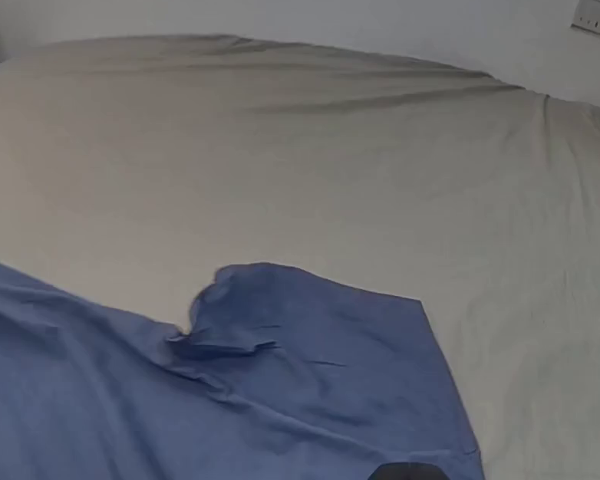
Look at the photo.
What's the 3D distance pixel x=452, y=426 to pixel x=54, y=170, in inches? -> Approx. 24.0 inches
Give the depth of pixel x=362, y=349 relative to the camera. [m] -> Approx. 0.342 metres
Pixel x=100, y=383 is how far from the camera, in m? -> Approx. 0.319 metres
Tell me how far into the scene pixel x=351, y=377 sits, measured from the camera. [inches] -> Approx. 12.7 inches
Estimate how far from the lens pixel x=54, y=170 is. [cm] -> Approx. 58.6 centimetres
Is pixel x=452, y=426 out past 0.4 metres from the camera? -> Nope
